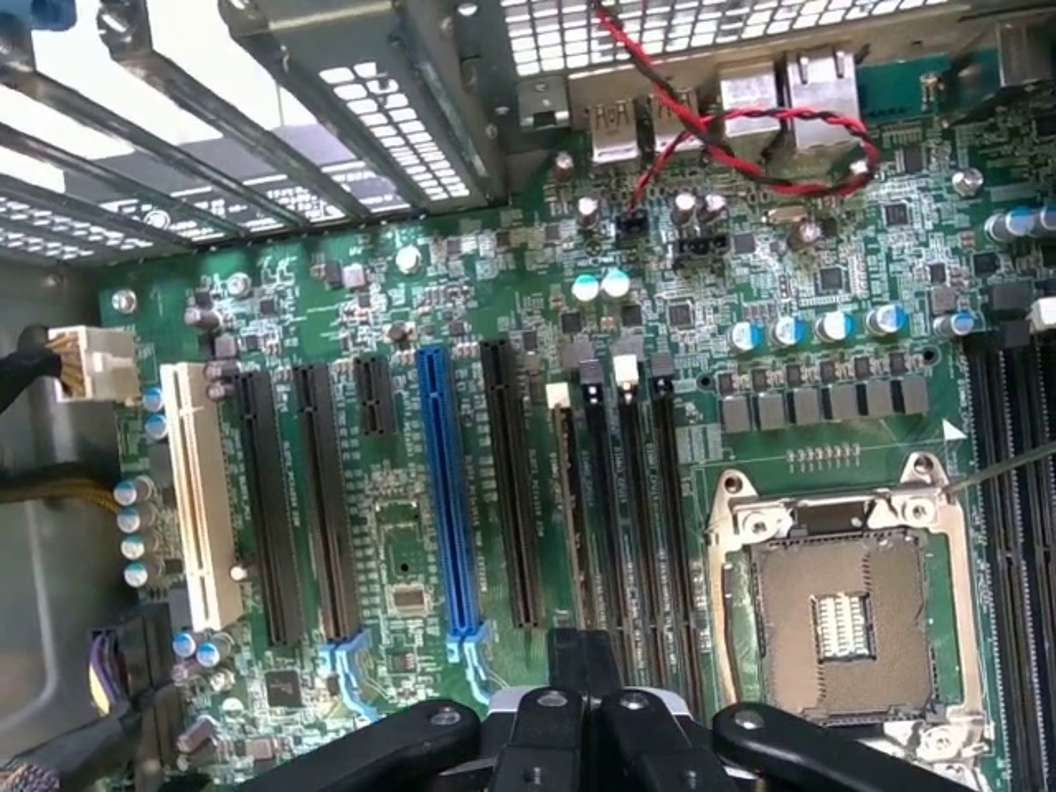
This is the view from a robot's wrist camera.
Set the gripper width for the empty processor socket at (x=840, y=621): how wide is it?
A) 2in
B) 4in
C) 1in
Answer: A
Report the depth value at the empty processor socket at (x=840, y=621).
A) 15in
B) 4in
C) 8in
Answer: C
